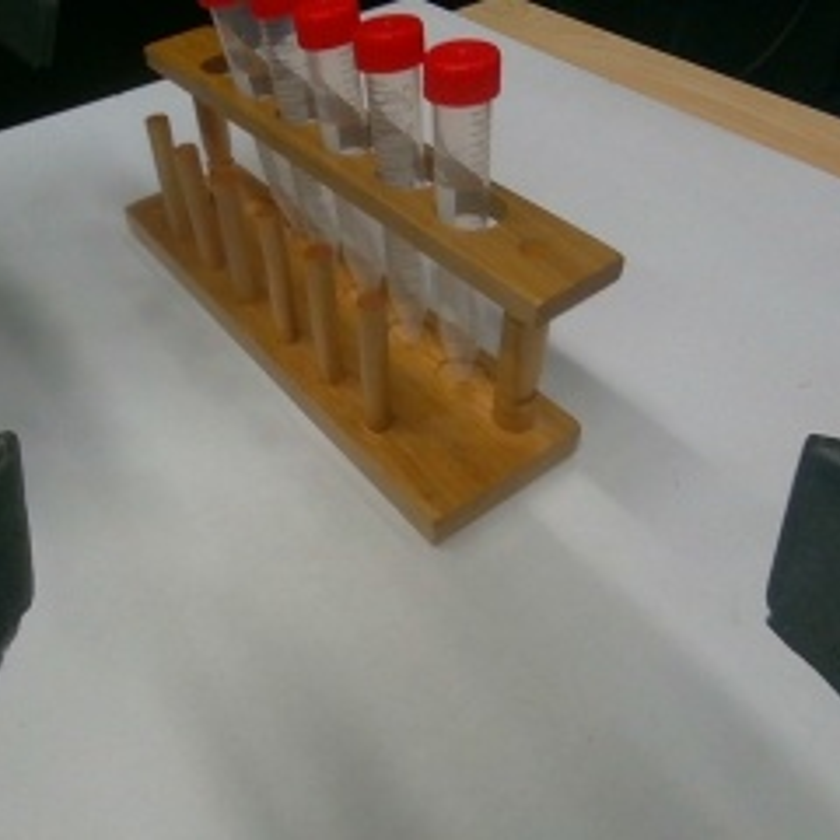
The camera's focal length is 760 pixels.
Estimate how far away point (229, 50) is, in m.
0.295
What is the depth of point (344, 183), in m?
0.256
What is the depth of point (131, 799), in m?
0.206
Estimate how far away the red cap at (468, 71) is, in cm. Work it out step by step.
Real size ≈ 1.9 cm
Edge pixels: (425, 71), (498, 71)
Size in pixels = 498 - 425 = 73 px
Depth = focal length * real size / size in pixels = 760 * 1.9 / 73 = 19.8 cm
